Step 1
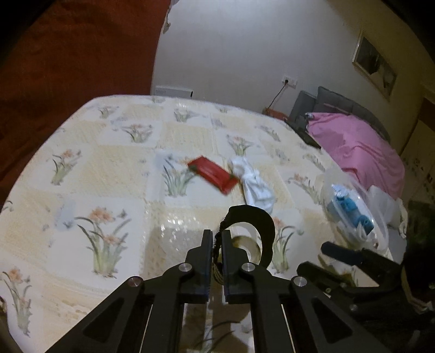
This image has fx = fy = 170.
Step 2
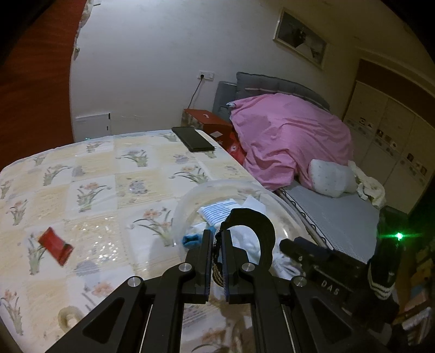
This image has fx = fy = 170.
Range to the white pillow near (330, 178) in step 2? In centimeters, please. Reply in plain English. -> It's 104.3 centimetres away.
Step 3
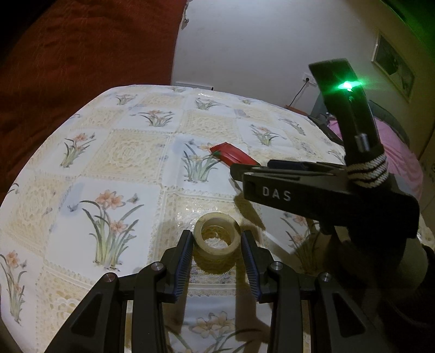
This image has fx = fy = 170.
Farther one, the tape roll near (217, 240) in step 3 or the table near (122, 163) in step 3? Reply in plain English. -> The table is farther.
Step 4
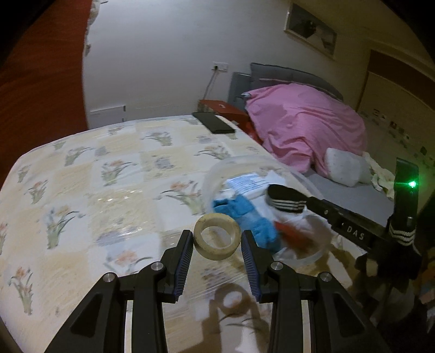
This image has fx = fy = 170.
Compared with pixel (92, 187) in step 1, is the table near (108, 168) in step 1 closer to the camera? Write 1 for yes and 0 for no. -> 0
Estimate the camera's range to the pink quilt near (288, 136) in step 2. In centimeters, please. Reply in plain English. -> It's about 97.8 centimetres away.
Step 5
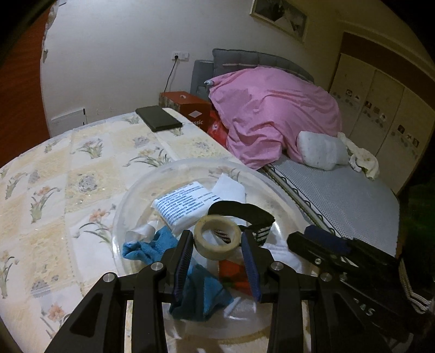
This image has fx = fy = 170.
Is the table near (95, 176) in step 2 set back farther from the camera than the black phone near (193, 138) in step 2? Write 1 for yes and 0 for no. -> 0
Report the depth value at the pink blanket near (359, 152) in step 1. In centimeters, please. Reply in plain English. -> Close to 85.3 centimetres.
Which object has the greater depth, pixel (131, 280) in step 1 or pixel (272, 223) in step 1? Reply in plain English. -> Pixel (272, 223) in step 1 lies farther out.
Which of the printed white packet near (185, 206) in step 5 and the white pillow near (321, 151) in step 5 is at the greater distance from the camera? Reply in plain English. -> That would be the white pillow.
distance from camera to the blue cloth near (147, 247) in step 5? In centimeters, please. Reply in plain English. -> I'd estimate 13.1 centimetres.
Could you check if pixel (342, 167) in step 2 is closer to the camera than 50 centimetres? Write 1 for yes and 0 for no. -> 0
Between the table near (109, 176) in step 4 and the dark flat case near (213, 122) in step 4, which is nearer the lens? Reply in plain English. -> The table is closer to the camera.
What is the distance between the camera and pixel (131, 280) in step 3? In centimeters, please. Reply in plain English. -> Pixel (131, 280) in step 3 sits about 7.0 centimetres away.
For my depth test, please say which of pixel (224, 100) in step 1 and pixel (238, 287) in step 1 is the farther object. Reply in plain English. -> Probably pixel (224, 100) in step 1.
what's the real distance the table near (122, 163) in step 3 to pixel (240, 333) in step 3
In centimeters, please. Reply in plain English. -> That's roughly 20.8 centimetres.
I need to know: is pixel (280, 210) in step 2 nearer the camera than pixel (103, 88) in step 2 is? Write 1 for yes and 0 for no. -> 1
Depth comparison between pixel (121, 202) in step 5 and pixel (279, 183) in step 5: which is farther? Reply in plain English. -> That would be pixel (279, 183) in step 5.
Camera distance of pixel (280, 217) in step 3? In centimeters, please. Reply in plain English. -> It's 17.3 centimetres away.
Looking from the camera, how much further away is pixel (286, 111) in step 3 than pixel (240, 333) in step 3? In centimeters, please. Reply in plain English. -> It's 36.3 centimetres deeper.
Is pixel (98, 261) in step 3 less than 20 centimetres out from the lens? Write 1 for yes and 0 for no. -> 1
